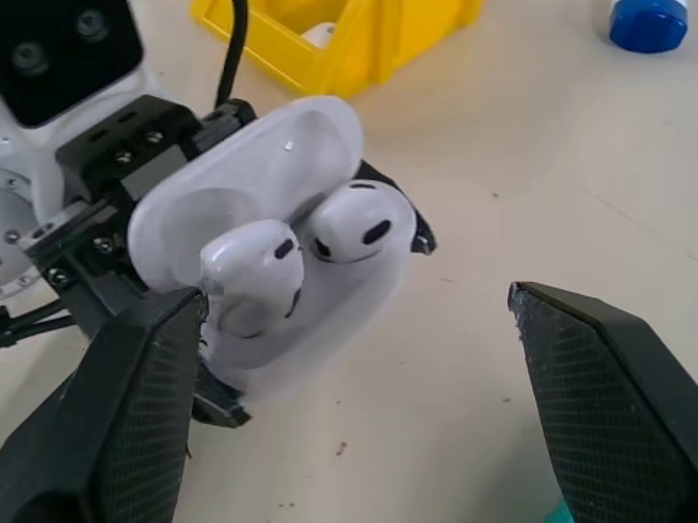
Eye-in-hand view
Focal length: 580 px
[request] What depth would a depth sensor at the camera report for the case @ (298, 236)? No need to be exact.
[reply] 12 cm
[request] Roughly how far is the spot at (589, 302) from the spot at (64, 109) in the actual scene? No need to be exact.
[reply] 14 cm
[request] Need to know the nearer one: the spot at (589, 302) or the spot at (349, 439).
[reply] the spot at (589, 302)
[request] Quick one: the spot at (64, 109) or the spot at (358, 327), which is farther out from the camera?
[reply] the spot at (64, 109)
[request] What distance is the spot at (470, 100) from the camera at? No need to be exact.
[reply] 36 cm
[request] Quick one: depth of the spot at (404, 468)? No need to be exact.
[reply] 24 cm
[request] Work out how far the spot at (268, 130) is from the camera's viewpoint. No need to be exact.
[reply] 12 cm
